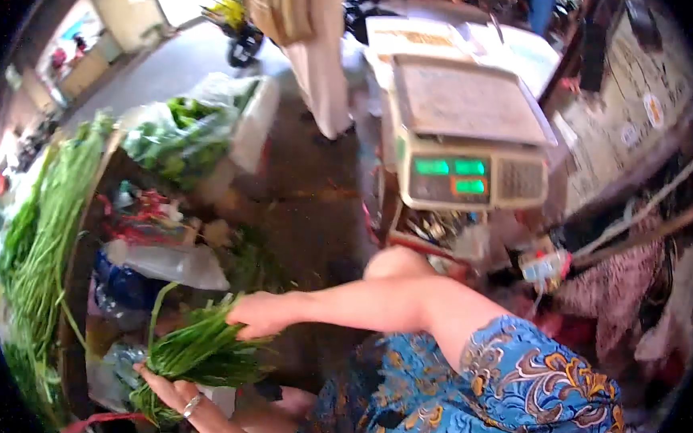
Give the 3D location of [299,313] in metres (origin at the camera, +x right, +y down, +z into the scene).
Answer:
(-0.069, 0.141, 0.335)

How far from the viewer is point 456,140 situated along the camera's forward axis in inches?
14.76

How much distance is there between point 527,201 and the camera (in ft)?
1.264

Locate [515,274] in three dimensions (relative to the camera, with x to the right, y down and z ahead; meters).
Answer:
(0.493, 0.174, 0.584)

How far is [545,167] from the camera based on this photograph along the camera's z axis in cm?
36.8

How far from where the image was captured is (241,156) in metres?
0.832

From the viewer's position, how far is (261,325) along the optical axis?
0.342m

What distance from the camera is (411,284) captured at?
12.14 inches

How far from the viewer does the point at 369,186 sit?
1.095m

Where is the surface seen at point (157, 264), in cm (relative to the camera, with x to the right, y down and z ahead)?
(-51.0, 13.0, 51.1)

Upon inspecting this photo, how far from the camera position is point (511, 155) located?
0.369 metres

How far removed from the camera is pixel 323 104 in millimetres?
904
